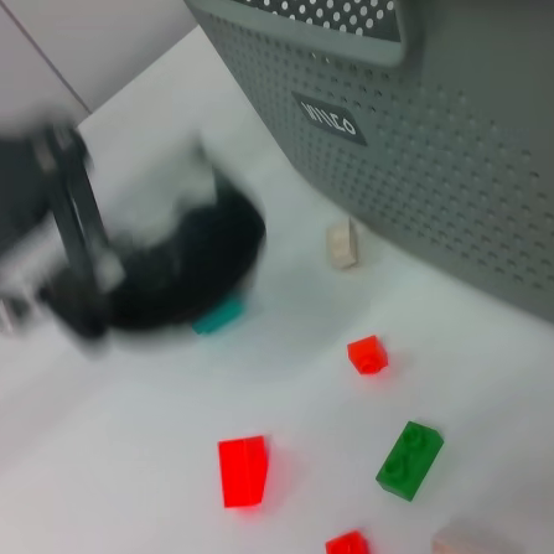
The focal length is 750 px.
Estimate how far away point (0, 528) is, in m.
0.440
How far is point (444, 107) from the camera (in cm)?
26.9
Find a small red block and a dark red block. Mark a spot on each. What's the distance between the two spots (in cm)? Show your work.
Small red block: at (243, 456), depth: about 36.5 cm
Dark red block: at (342, 547), depth: about 32.1 cm
Gap across the image: about 5.3 cm
Depth gap = 36.5 - 32.1 = 4.4 cm
Distance = sqrt(gap across the image^2 + depth gap^2) = sqrt(5.3^2 + 4.4^2) = 6.9 cm
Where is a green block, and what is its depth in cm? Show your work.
Location: (410, 459)
Edge pixels: (392, 492), (427, 428)
Apparent size = sqrt((427 - 392)^2 + (492 - 428)^2) = 73 px
Physical size: about 3.3 cm
Depth = focal length * physical size / apparent size = 750 * 3.3 / 73 = 33.9 cm
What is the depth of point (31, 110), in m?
0.763
